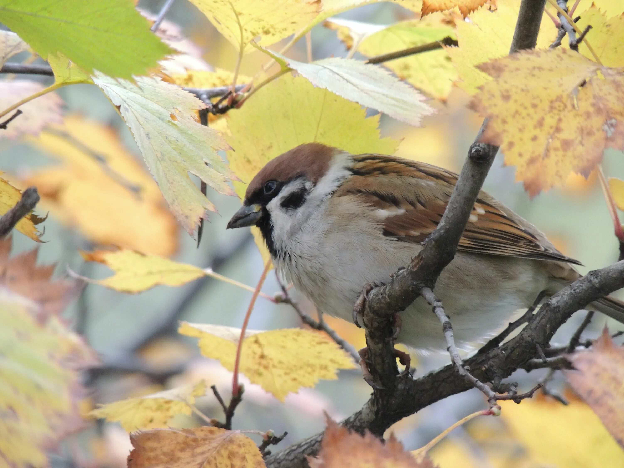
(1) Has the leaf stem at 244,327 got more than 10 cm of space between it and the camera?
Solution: Yes.
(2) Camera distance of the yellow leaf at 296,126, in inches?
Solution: About 10.6 in.
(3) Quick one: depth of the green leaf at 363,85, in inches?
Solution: Estimated at 8.9 in.
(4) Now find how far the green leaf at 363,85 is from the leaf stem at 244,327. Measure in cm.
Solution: Around 8.3 cm, point to point.
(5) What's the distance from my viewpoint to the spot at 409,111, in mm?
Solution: Maybe 225 mm.
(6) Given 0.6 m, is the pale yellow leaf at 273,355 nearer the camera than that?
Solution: Yes.
